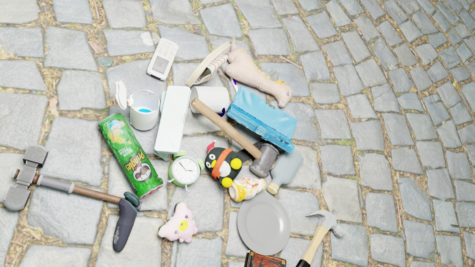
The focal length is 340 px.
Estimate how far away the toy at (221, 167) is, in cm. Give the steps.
Endpoints: (207, 148), (240, 169)
True size ~ 11.3 cm
Apparent size = sqrt((240 - 207)**2 + (169 - 148)**2) = 39 px
Depth = focal length * true size / apparent size = 340 * 11.3 / 39 = 98.5 cm
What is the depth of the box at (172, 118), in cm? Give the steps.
Endpoints: (179, 86), (164, 160)
True size ~ 21.0 cm
Apparent size = sqrt((179 - 164)**2 + (160 - 86)**2) = 76 px
Depth = focal length * true size / apparent size = 340 * 21.0 / 76 = 93.9 cm
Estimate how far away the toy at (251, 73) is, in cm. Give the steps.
Endpoints: (228, 53), (285, 105)
True size ~ 26.1 cm
Apparent size = sqrt((285 - 228)**2 + (105 - 53)**2) = 77 px
Depth = focal length * true size / apparent size = 340 * 26.1 / 77 = 115.2 cm
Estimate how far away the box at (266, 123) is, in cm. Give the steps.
Endpoints: (229, 106), (294, 146)
True size ~ 24.1 cm
Apparent size = sqrt((294 - 229)**2 + (146 - 106)**2) = 76 px
Depth = focal length * true size / apparent size = 340 * 24.1 / 76 = 107.8 cm
